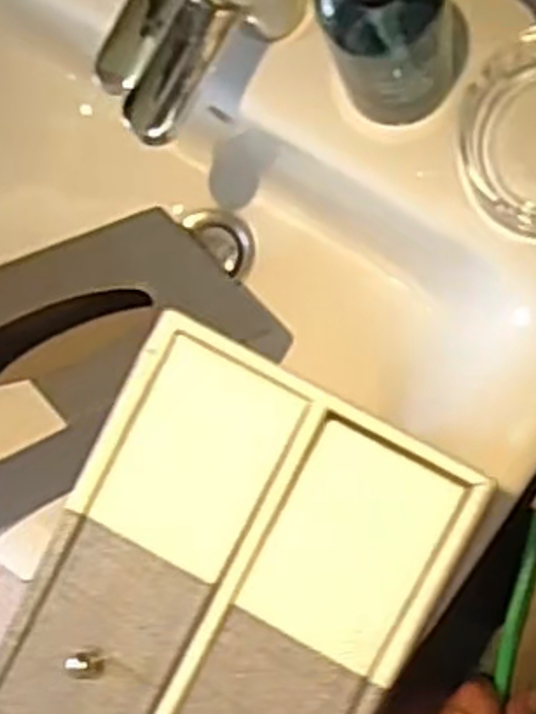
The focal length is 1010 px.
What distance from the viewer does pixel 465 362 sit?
602mm

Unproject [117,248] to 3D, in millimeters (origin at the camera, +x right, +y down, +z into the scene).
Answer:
(-94, -66, 667)

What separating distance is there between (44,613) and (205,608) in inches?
2.34

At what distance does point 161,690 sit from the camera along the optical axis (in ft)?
1.137

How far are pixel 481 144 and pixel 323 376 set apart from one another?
0.198 m

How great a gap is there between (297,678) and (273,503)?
0.061 meters

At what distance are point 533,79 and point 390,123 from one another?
3.27 inches

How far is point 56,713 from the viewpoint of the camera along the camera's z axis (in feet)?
1.162

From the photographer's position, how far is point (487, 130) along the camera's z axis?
572 millimetres

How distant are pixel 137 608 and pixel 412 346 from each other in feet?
1.094

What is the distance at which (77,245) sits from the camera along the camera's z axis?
66.5cm

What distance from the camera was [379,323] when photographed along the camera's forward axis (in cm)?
68.1

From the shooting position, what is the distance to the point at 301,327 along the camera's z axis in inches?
28.33

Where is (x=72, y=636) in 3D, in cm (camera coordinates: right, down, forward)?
(-7.0, 10.0, 35.7)

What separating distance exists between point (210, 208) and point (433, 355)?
0.700ft

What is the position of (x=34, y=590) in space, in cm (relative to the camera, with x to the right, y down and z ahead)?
(-8.5, 8.5, 36.4)

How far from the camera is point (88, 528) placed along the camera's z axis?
362mm

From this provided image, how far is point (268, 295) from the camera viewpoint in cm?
73.6
